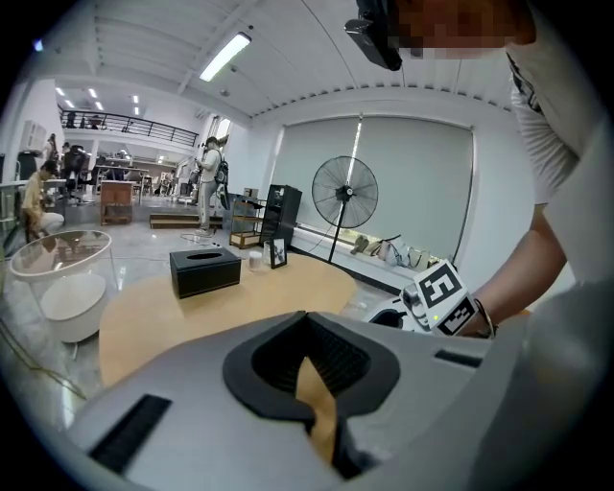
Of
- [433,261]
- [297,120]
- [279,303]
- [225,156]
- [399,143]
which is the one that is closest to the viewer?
[279,303]

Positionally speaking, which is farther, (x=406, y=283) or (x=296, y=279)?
(x=406, y=283)

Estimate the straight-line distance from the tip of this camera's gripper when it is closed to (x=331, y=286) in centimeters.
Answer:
55.6

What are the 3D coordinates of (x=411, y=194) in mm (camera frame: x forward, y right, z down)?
(1704, 1474, -651)

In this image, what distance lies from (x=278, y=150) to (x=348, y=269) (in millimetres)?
2895

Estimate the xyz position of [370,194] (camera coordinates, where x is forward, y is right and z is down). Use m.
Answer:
(1.451, 0.713, -0.507)

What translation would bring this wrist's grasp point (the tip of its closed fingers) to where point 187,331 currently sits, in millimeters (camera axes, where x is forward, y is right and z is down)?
(126, -264, 145)

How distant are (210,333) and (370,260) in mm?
1916

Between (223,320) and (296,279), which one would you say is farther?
(296,279)

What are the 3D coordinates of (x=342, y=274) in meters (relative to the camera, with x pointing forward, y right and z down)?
(0.801, 0.212, 0.192)

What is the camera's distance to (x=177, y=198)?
4012 mm

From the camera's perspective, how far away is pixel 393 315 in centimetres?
21.5

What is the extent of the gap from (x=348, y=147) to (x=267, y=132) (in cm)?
200.5

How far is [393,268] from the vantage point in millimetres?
1672

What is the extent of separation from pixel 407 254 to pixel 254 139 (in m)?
3.990

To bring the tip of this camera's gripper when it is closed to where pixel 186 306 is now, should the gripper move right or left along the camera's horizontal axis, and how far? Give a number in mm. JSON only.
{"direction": "left", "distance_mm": 317}

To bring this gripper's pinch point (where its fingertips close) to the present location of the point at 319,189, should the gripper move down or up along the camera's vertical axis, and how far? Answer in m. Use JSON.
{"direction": "up", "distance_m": 0.644}

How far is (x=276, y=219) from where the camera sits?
2.221 meters

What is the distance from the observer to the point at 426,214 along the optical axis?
5.280 feet

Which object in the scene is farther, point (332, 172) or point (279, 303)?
point (332, 172)

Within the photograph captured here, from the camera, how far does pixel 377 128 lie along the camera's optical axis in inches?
72.20

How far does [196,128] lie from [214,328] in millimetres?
8427

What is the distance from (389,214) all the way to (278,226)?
1656 millimetres

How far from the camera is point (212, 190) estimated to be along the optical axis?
212.5 centimetres

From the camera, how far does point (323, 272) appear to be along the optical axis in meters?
0.771

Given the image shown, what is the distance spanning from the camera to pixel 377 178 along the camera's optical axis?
1939 mm

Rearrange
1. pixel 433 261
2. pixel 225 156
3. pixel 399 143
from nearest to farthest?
1. pixel 433 261
2. pixel 399 143
3. pixel 225 156
